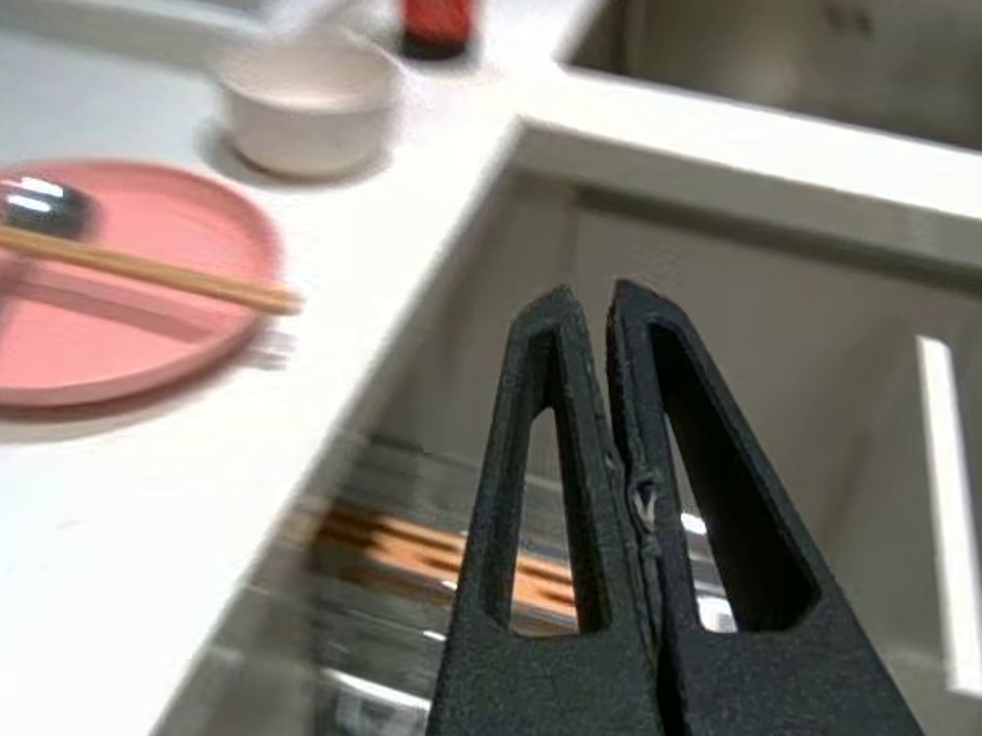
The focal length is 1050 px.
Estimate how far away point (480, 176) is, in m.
0.671
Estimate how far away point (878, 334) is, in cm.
78.6
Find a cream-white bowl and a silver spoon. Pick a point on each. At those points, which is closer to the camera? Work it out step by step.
Cream-white bowl: at (329, 78), depth ≈ 69.0 cm
Silver spoon: at (44, 206), depth ≈ 55.3 cm
Depths: 55.3 < 69.0
Closer to the camera: silver spoon
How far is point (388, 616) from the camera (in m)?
0.805
